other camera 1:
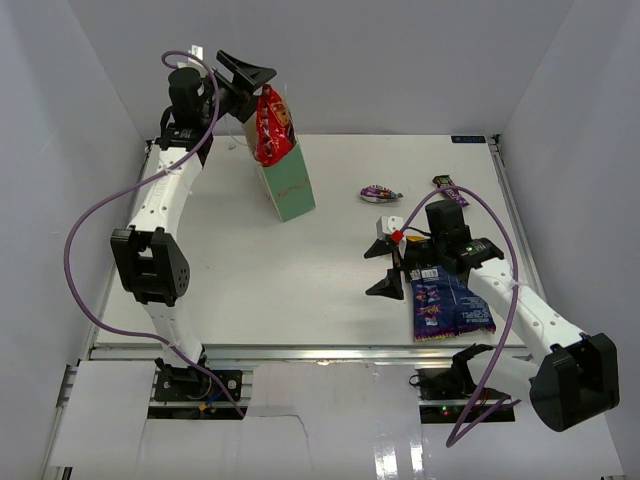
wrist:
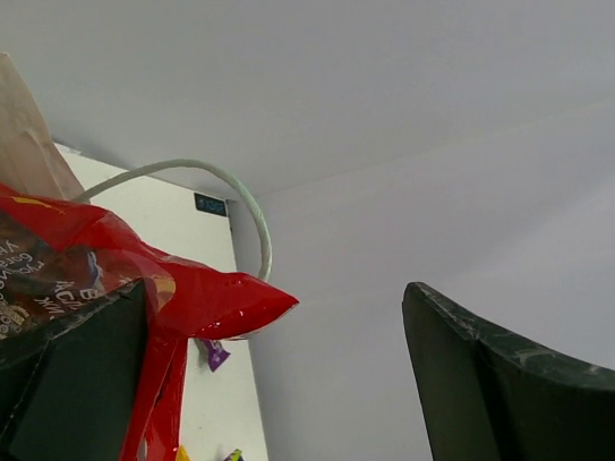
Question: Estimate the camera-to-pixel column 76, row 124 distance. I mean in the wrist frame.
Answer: 51.6 cm

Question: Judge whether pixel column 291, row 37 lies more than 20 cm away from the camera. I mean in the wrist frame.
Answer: yes

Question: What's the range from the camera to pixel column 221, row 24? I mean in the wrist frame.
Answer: 40.2 cm

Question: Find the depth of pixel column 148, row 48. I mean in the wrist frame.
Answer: 41.3 cm

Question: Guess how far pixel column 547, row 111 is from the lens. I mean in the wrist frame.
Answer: 76.3 cm

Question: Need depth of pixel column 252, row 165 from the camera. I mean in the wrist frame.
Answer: 76.6 cm

